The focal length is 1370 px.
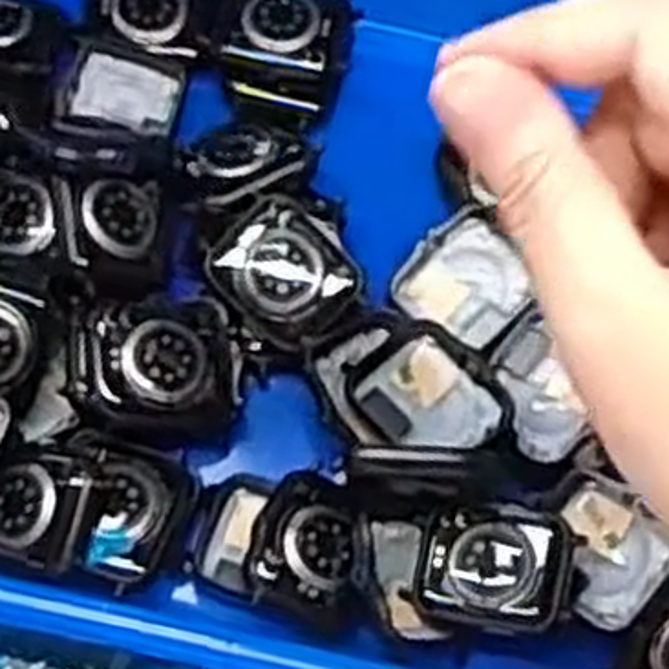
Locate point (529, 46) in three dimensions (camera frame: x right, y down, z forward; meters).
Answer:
(0.034, -0.049, 0.248)

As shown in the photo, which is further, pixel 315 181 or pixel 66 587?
pixel 315 181

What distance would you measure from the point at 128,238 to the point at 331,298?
0.06 m

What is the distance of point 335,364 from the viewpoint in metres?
0.39

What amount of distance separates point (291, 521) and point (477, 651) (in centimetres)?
6.5

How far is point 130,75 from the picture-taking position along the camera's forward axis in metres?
0.45

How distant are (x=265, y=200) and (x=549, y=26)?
0.572 feet

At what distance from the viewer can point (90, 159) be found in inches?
15.57

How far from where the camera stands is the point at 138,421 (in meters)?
0.38

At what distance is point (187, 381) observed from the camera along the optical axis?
1.277ft

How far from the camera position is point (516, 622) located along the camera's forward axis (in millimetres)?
369

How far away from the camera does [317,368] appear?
1.286 ft

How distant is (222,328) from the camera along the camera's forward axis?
0.40 meters

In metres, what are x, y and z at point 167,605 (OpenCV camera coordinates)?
(-0.046, 0.075, 0.372)

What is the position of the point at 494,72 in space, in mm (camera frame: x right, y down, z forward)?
(28, -45, 245)

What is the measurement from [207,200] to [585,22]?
0.20m

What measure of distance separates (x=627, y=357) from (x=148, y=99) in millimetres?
247

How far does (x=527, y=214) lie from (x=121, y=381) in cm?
16.8

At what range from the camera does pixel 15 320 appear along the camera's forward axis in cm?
39.3
